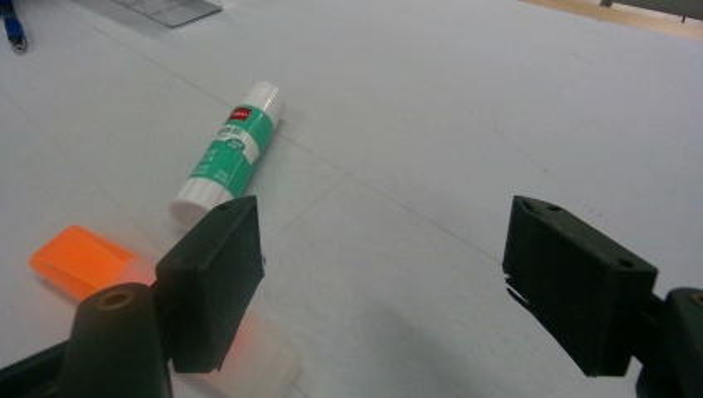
Does the orange highlighter @ [78, 262] appear closer to the camera than the glue stick @ [231, 151] in this picture? Return a boolean.
Answer:
True
Say how far the glue stick @ [231, 151] is from the orange highlighter @ [78, 262].
Answer:
7.7 centimeters.
36 centimeters: is pixel [131, 160] farther than that from the camera? Return a boolean.
Answer:
False
Distance from camera: which is greater, pixel [189, 360] or pixel [488, 37]?
Answer:
Pixel [488, 37].
At what distance from the camera does pixel [53, 307] appear?
Answer:
14.7 centimeters.
Work out how far pixel [360, 277] is from the camera's viewpoint.
Answer:
15.5 centimeters.
